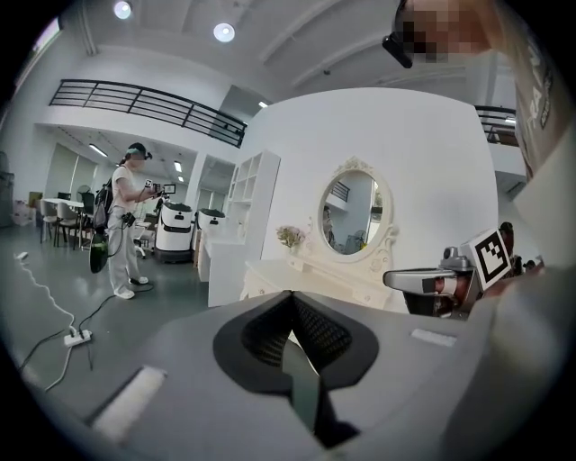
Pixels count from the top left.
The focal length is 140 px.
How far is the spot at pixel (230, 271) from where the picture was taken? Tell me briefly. Looking through the camera, the spot at pixel (230, 271) is about 1.39m away.
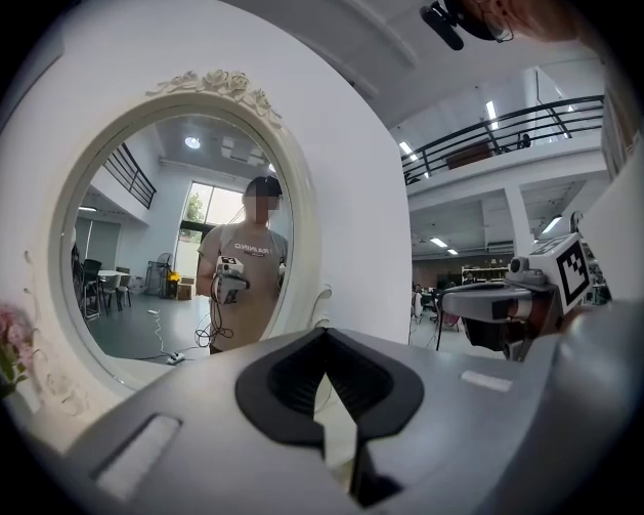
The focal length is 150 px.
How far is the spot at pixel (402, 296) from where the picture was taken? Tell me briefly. Looking through the camera, the spot at pixel (402, 296) is about 0.64m away.
